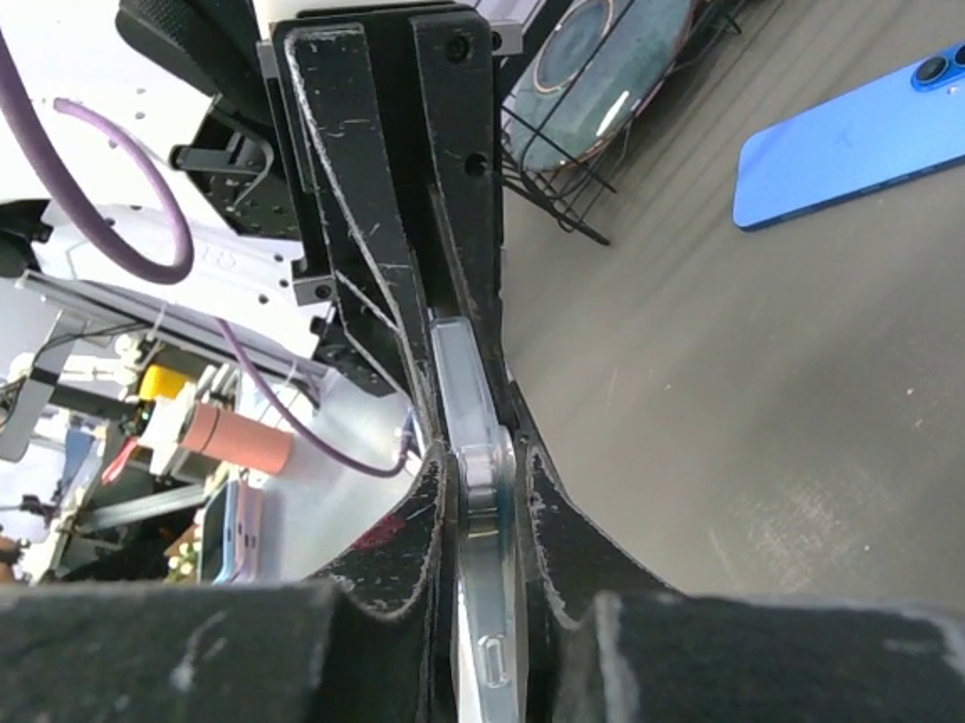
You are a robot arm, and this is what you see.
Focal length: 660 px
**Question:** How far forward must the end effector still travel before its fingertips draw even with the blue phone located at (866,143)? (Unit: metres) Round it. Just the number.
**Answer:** 0.24

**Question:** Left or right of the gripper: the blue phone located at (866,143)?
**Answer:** right

